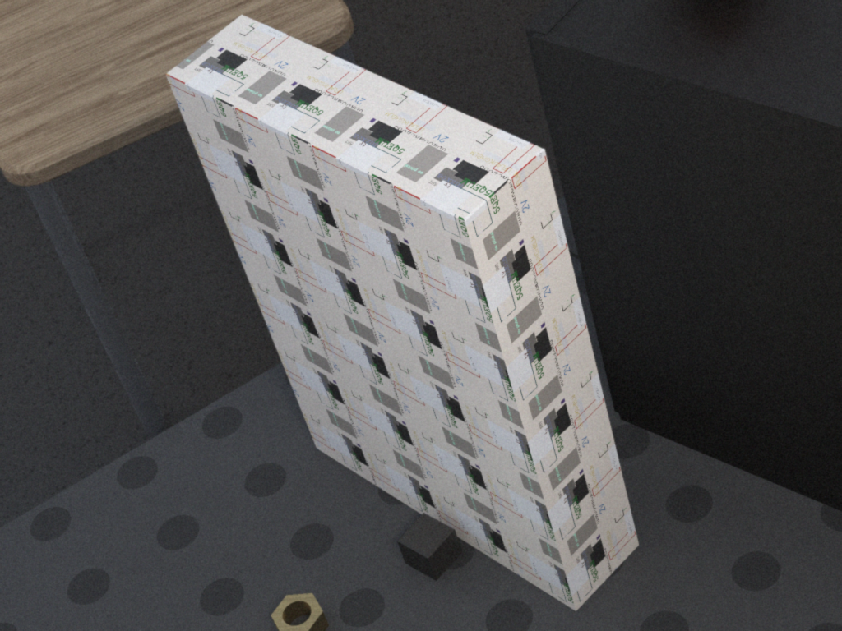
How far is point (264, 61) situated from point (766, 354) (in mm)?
293

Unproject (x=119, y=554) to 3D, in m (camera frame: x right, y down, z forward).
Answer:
(-0.176, 0.140, 1.151)

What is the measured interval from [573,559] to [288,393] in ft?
0.846

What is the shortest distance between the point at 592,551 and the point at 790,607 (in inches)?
4.19

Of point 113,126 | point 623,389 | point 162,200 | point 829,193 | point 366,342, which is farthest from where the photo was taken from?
point 162,200

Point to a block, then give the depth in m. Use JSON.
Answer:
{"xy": [429, 546], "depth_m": 1.073}

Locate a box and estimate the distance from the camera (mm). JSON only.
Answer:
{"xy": [416, 299], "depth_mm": 936}

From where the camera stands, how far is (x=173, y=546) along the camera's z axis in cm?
114.6

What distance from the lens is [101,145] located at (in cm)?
221.7

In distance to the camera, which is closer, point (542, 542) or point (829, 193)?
point (829, 193)

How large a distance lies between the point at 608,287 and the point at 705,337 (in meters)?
0.061

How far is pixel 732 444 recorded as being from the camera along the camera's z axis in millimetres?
1080

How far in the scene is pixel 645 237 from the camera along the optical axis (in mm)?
996

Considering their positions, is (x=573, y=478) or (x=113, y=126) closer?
(x=573, y=478)

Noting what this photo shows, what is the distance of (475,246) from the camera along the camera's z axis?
861mm

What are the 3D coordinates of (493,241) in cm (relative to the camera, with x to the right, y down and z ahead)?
(3.2, -3.3, 86.9)

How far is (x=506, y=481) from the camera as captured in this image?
100.3 cm

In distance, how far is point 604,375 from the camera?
116.4cm

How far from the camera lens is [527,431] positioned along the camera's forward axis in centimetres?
94.8
